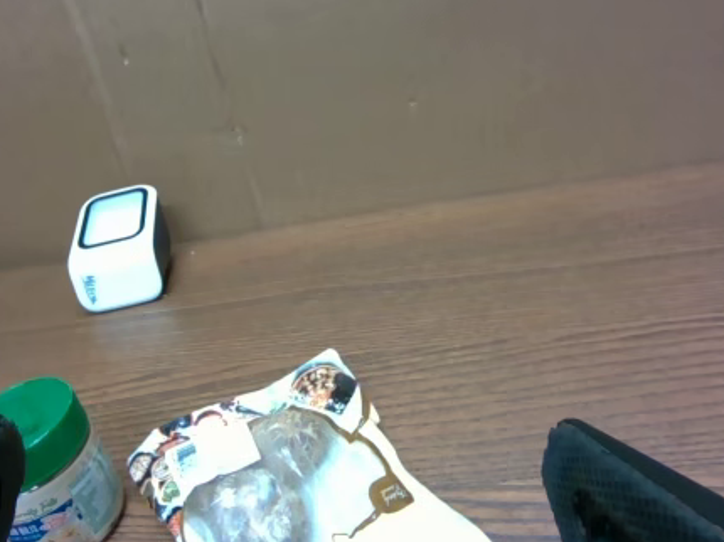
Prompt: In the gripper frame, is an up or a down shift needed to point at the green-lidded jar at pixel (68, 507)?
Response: Down.

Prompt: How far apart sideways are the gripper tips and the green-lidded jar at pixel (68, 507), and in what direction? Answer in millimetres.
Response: 115 millimetres to the left.

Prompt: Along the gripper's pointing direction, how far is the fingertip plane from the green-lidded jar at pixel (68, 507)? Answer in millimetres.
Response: Approx. 128 millimetres.

